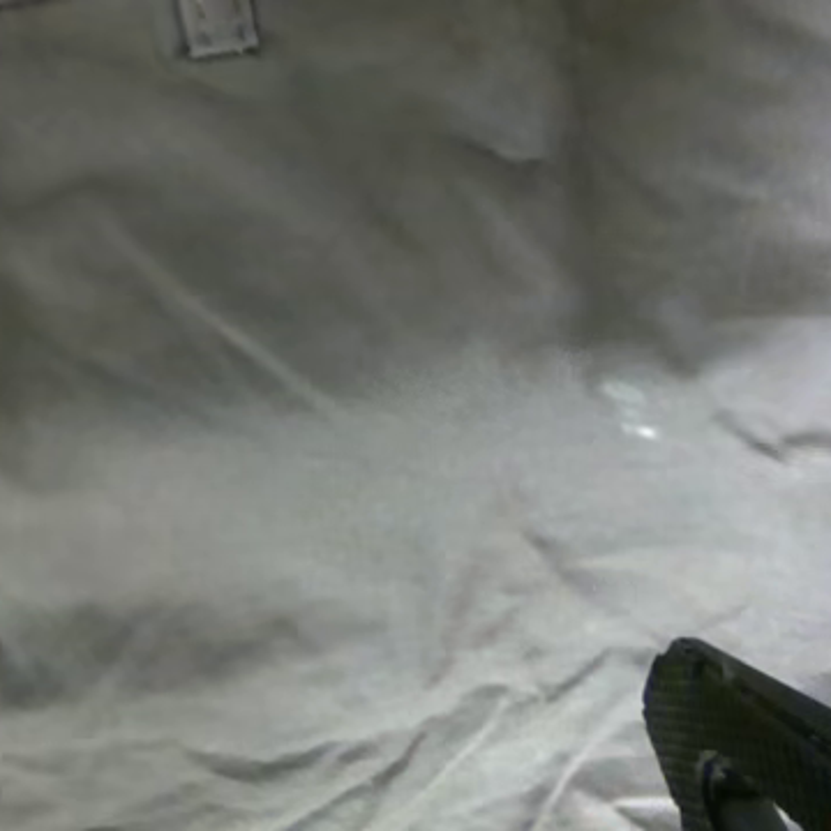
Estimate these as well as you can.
Measured left/right from the fingertips, the grey cloth located at (402, 358) sits 1.9 centimeters to the right.
From where the picture was taken, the grey cloth located at (402, 358) is about 14.5 centimeters away.
